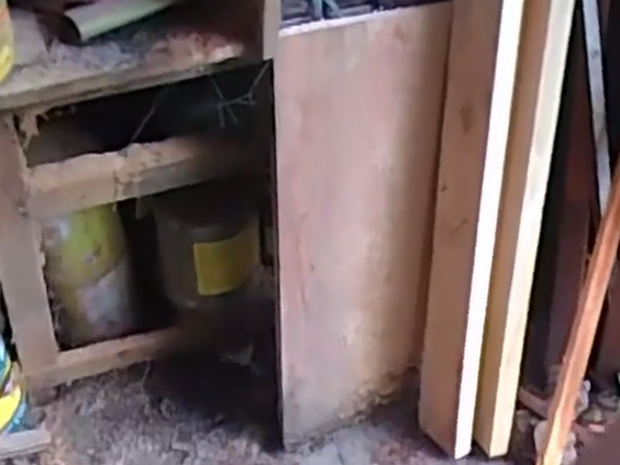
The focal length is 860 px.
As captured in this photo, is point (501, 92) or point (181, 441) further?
point (181, 441)

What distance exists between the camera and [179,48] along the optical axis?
0.88 m

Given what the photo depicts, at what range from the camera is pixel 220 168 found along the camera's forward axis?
113.6cm

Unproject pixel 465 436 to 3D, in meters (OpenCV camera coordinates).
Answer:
(0.244, 0.321, 1.367)

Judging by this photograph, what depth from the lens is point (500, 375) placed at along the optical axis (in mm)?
1348

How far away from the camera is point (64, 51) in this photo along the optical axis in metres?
0.87

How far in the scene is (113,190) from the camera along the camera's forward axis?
1117 millimetres

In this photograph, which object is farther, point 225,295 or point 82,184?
point 225,295

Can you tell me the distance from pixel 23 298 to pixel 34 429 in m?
0.26

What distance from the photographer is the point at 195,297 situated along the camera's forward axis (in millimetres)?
1356

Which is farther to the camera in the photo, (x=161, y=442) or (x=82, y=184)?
(x=161, y=442)

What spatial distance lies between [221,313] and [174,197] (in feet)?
0.95

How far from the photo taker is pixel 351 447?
1369 mm

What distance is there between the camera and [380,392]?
1362mm

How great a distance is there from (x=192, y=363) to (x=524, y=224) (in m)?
0.58

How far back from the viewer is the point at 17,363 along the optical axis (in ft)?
4.25

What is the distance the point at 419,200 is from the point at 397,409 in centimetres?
37.4

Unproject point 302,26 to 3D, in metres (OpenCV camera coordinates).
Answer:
(-0.009, -0.242, 1.002)

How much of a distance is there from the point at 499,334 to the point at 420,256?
0.620 feet

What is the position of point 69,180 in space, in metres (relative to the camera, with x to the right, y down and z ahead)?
(-0.308, -0.066, 1.082)

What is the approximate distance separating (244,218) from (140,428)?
1.357 ft
